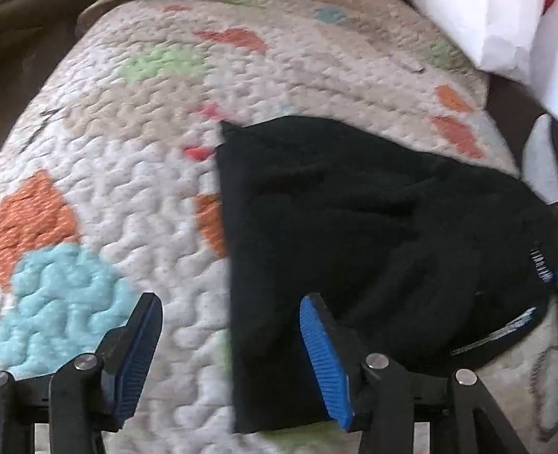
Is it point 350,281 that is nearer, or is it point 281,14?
point 350,281

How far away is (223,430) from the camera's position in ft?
0.436

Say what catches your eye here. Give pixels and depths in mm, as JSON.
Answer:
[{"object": "black fabric pants", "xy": [363, 232], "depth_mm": 196}]

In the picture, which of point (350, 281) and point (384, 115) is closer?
point (350, 281)

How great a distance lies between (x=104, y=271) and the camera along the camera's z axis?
0.521 feet

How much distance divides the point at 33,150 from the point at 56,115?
44 millimetres

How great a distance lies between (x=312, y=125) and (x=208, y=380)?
0.195 metres

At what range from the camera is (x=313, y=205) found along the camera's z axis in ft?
0.638

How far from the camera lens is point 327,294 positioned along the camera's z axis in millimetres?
170

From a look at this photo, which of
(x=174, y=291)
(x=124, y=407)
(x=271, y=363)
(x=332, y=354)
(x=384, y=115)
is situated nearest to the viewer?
(x=124, y=407)

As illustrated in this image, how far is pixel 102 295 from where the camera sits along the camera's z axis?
151 mm

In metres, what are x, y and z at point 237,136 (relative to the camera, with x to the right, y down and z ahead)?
(-0.029, -0.064, 0.217)

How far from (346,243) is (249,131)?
0.353ft

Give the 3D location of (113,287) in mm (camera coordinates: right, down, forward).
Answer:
(-91, 35, 156)

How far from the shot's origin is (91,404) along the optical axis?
55 millimetres

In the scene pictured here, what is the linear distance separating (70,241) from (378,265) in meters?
0.191

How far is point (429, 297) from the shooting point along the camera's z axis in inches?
7.07

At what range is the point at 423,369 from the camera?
0.177m
